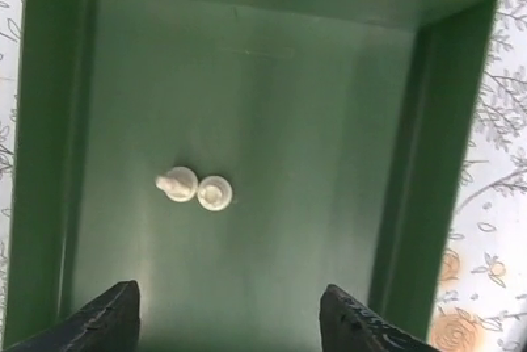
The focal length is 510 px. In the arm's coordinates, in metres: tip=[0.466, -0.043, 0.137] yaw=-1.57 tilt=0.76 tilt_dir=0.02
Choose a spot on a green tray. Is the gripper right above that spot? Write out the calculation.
Green tray: pixel (324, 92)
Spot straight below the gripper: (233, 241)
Offset right in the picture ≈ 0.045 m
Offset up in the picture ≈ 0.077 m
Picture right, in the arm's axes = (cos(yaw), sin(yaw)) = (cos(-1.57), sin(-1.57)) = (0.001, -1.000)
Picture up, in the arm's axes = (-sin(yaw), cos(yaw)) = (1.000, 0.001)
Move = offset right * picture right + offset up * picture up = 0.045 * (0.001, -1.000) + 0.077 * (1.000, 0.001) = (0.077, -0.045) m
New position = tip + move = (0.466, -0.043) + (0.077, -0.045) = (0.543, -0.088) m
Distance to move = sqrt(0.077^2 + (-0.045)^2) = 0.089 m
Lined up (within 0.02 m)? 0.089 >= 0.02, so no
